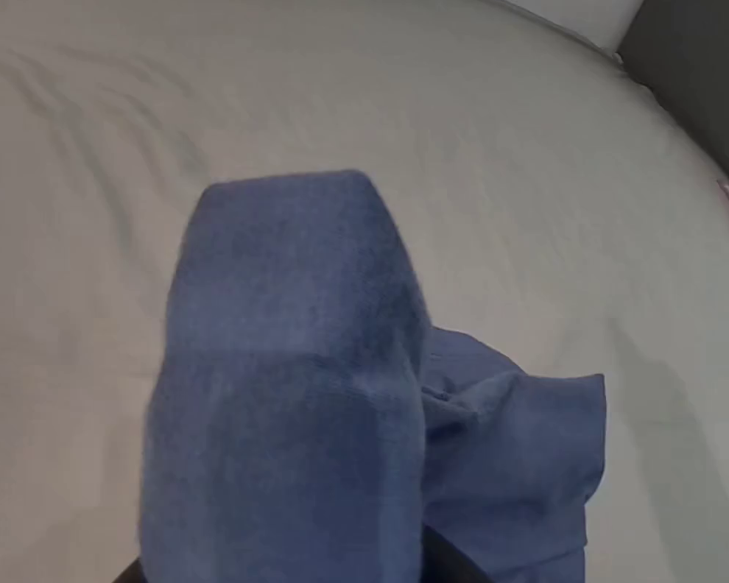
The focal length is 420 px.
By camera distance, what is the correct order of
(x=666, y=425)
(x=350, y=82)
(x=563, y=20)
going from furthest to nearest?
(x=563, y=20) > (x=350, y=82) > (x=666, y=425)

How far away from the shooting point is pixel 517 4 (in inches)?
43.33

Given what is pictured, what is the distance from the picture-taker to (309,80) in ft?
1.149

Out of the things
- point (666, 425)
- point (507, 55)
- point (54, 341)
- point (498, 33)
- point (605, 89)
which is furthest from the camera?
point (605, 89)

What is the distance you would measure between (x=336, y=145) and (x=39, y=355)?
0.786ft

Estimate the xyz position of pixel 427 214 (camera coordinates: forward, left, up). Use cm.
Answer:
(28.6, -4.4, 5.3)

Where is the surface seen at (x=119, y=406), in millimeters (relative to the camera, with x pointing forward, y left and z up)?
(152, 103, -49)

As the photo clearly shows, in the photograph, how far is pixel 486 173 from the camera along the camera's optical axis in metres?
0.348

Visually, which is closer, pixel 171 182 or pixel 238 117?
pixel 171 182

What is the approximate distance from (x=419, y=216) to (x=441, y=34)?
0.466 m

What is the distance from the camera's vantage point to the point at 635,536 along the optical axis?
196 millimetres

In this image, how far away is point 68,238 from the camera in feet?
0.612

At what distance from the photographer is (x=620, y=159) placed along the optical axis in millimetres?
527

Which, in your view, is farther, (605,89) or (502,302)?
(605,89)

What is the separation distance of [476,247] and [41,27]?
0.502m

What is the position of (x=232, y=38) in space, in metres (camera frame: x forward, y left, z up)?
(0.368, 0.127, 0.264)

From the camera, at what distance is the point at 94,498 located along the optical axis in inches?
5.03

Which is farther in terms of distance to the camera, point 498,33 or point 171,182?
point 498,33

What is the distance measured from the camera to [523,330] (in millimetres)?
253

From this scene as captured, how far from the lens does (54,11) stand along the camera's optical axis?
33.6 cm

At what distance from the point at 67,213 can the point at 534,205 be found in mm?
352

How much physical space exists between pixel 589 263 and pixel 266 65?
33.5 cm

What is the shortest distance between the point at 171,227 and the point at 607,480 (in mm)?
294
